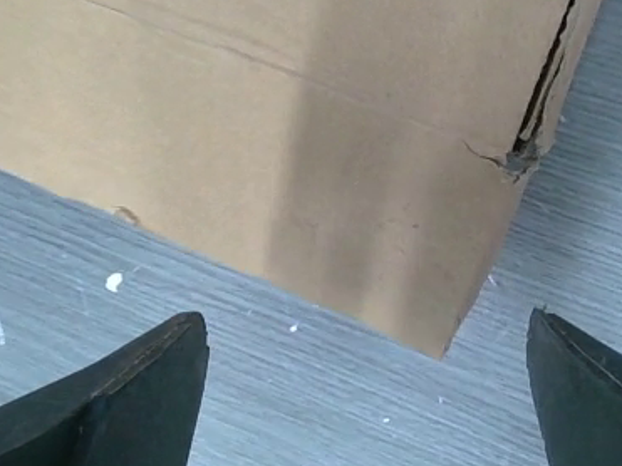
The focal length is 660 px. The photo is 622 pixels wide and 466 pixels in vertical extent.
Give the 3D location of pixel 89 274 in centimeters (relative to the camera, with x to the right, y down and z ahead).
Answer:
(-9.1, 1.7, 28.1)

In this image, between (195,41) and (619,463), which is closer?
(619,463)

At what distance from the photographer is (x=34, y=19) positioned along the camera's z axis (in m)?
0.18

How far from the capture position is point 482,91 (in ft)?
0.44

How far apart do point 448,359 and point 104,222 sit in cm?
14.6

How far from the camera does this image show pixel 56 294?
29.0 cm

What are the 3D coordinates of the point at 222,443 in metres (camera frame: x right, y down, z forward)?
(-0.037, 0.088, 0.278)

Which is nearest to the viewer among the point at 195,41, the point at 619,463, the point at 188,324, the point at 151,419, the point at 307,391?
the point at 619,463

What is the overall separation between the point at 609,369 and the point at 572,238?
115mm

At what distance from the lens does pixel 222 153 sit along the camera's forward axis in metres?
0.17

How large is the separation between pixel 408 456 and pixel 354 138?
147 millimetres

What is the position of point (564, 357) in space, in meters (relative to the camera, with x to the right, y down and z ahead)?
(0.047, 0.023, 0.117)

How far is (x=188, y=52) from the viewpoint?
16.7 centimetres

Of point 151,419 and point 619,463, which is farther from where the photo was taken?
point 151,419

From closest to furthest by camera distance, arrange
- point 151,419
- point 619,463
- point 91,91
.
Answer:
point 619,463, point 151,419, point 91,91

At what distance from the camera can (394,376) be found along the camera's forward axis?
24.2 cm

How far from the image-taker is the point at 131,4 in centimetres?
17.0

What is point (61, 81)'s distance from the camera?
0.19 meters

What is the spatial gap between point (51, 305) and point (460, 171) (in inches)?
8.39

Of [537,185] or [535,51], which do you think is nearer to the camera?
[535,51]

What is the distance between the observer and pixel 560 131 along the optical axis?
0.20 meters

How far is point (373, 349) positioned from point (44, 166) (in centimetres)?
12.6

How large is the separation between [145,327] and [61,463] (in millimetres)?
197
